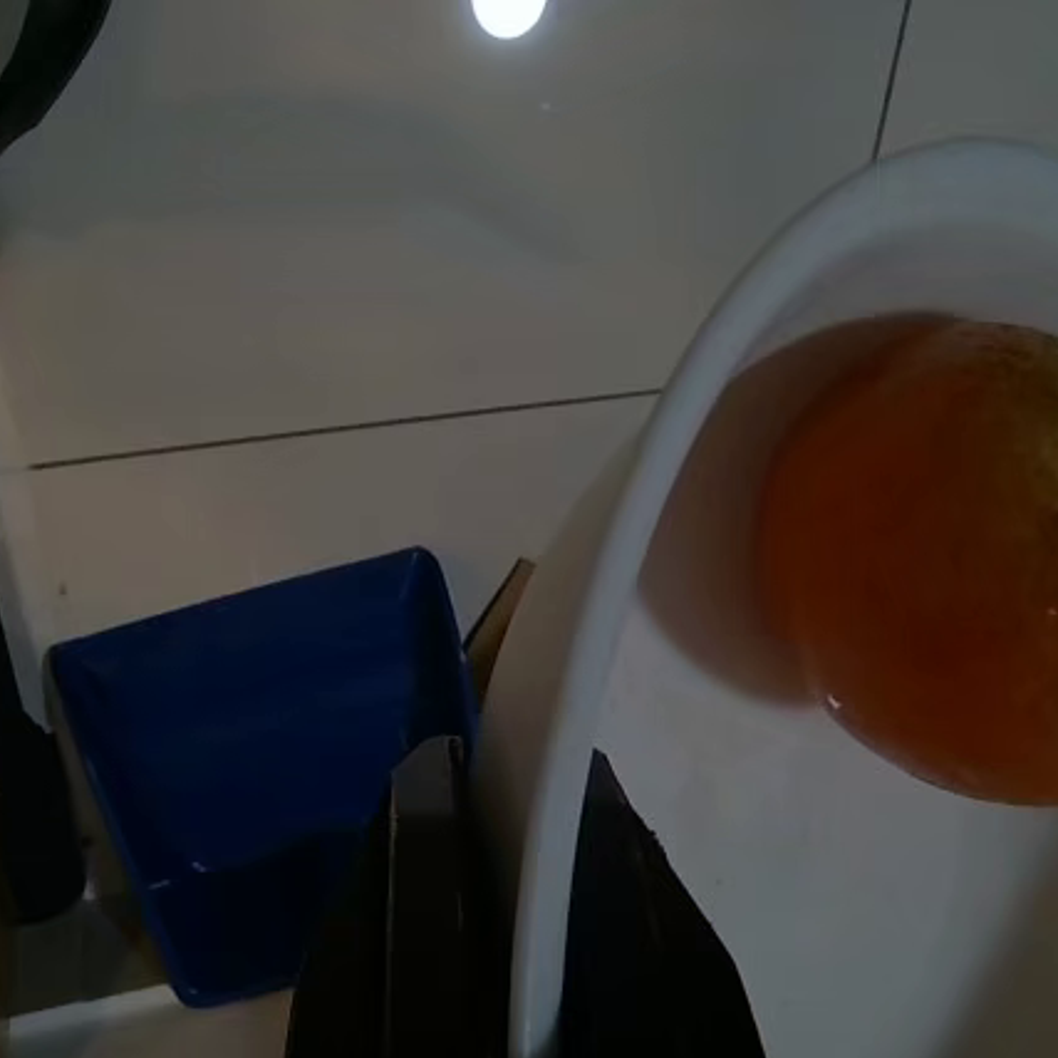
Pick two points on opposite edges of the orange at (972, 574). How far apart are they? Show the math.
Physical size ≈ 5.6 cm
Opposite edges: (972, 325), (972, 796)
Size in pixels = 796 - 325 = 471 px
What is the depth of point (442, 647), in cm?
80.1
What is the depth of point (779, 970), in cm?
14.0
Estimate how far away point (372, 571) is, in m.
0.764
